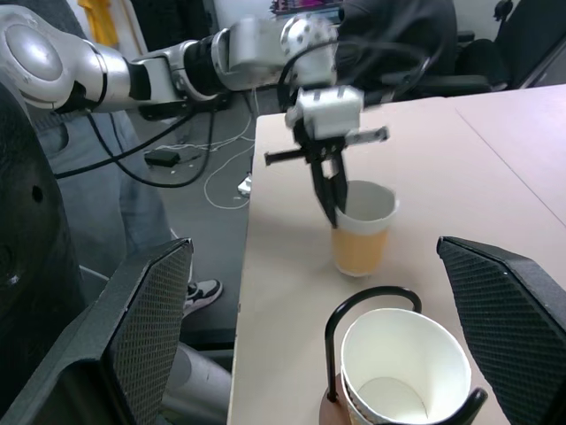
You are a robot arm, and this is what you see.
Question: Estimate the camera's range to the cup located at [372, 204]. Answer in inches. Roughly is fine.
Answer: 15in

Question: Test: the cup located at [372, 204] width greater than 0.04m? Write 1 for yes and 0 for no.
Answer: 1

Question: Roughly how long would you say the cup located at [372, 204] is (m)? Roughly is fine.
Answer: 0.10m

